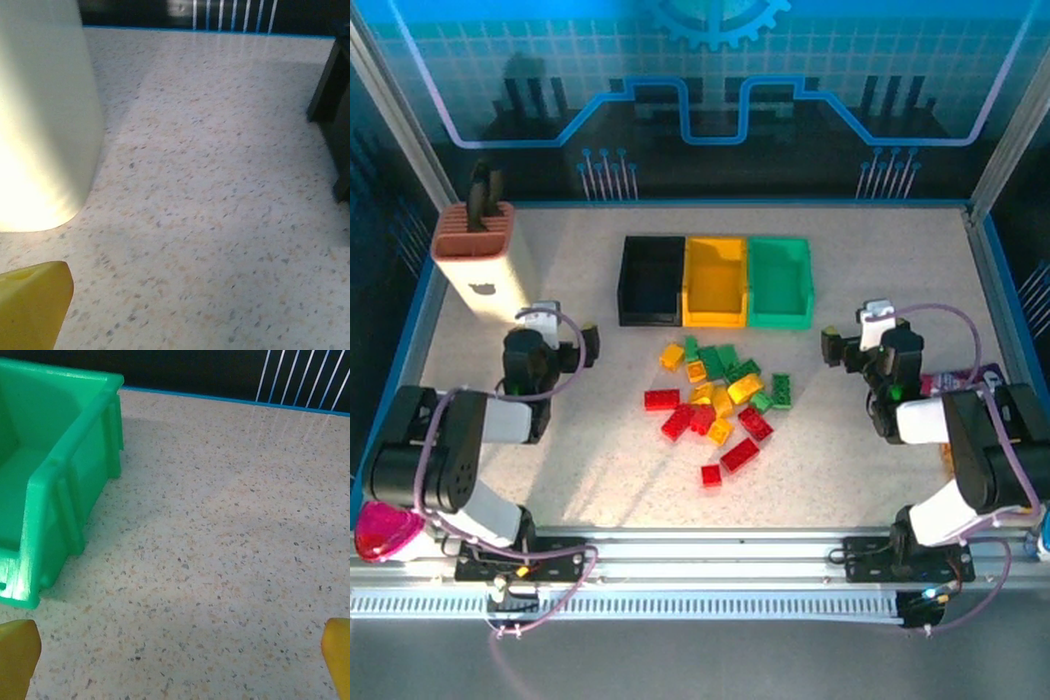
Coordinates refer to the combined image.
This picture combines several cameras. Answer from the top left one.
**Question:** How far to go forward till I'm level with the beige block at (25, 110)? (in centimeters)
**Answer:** about 6cm

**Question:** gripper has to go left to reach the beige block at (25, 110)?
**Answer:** yes

